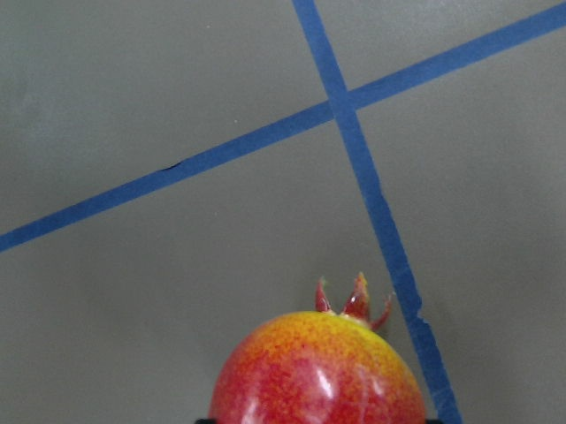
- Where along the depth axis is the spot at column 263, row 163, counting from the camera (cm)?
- 20.8 centimeters
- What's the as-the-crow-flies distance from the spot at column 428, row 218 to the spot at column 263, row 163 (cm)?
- 8.4 centimeters
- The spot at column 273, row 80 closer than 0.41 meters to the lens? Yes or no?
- yes
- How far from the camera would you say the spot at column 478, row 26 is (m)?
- 0.184 meters
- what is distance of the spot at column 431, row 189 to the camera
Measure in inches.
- 7.3 inches
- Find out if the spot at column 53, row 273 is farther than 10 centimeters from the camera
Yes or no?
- yes
